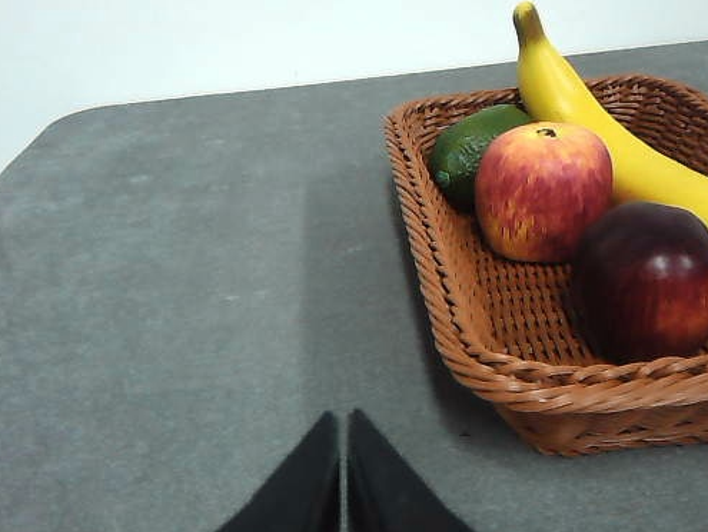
Query: Between the surface at [243, 168] and the surface at [488, 335], what's closest to the camera?
Result: the surface at [488, 335]
Query: Please report the distance between the lens and the surface at [292, 409].
Result: about 29.3 centimetres
Query: When you look at this photo, can you tell me which of the two, the surface at [454, 138] or the surface at [491, 306], is positioned farther away from the camera that took it?
Result: the surface at [454, 138]
Query: How much more remote from the camera is the surface at [698, 120] than the surface at [511, 322]?
Result: about 7.5 centimetres
